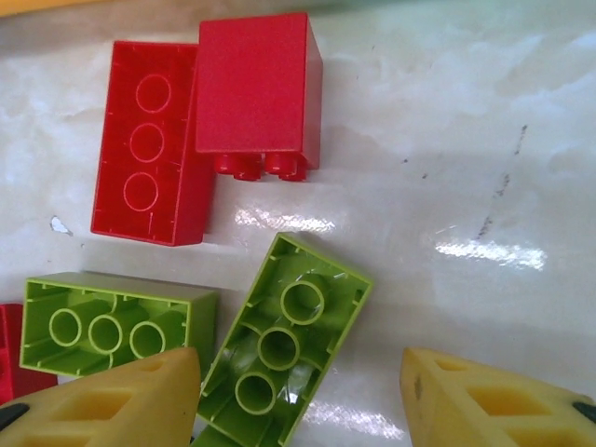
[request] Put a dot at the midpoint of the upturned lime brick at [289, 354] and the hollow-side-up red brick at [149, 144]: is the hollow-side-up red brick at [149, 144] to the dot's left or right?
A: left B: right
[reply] A
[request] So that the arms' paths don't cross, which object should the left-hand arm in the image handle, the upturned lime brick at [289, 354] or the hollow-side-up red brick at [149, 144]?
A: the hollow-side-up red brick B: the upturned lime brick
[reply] A
